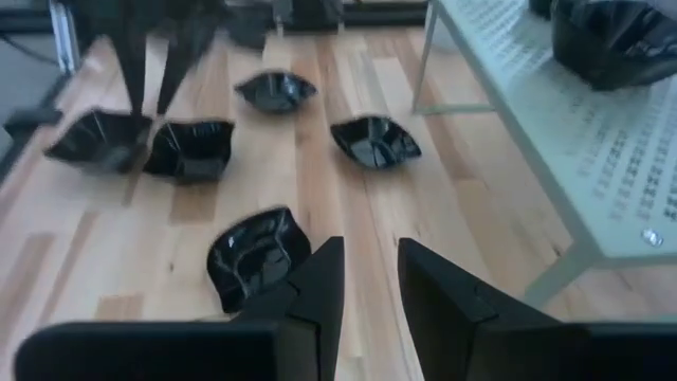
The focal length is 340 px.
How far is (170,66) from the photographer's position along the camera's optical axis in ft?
0.995

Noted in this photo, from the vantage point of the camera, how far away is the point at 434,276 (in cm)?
7.7

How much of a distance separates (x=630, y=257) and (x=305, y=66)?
48.9 cm

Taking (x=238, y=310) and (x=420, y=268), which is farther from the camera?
(x=238, y=310)

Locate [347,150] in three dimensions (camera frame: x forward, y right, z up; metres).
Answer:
(0.398, 0.011, 0.049)

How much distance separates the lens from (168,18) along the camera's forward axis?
0.285 m

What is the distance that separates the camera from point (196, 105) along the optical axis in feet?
1.558

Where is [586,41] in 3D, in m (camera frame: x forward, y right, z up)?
(0.255, 0.186, 0.113)

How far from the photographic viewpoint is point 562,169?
0.656 ft

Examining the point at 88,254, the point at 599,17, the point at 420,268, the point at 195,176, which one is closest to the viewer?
the point at 420,268

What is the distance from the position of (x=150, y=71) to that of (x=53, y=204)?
0.262 m

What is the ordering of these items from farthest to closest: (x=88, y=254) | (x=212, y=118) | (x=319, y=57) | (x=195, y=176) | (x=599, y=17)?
(x=319, y=57)
(x=212, y=118)
(x=195, y=176)
(x=88, y=254)
(x=599, y=17)

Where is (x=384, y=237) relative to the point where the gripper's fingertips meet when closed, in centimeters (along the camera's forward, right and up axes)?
(23.8, 3.6, -2.6)

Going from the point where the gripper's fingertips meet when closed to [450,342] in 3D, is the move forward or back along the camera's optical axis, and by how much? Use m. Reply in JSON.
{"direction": "back", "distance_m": 0.041}

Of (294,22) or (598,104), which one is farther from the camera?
(294,22)

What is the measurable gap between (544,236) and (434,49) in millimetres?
381

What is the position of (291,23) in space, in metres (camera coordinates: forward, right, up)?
(0.615, -0.083, 0.303)

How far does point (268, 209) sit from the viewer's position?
0.334 m

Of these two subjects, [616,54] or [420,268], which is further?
[616,54]

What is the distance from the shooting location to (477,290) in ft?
0.232

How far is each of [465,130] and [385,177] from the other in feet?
0.482

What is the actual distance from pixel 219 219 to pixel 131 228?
0.086m

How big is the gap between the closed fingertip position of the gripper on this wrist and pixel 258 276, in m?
0.204

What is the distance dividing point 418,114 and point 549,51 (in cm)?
19.5

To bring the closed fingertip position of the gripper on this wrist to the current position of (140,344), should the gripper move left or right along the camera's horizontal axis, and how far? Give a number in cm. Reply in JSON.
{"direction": "left", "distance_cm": 3.1}

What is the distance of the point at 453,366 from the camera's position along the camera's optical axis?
2.67 inches

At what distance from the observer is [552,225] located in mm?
365
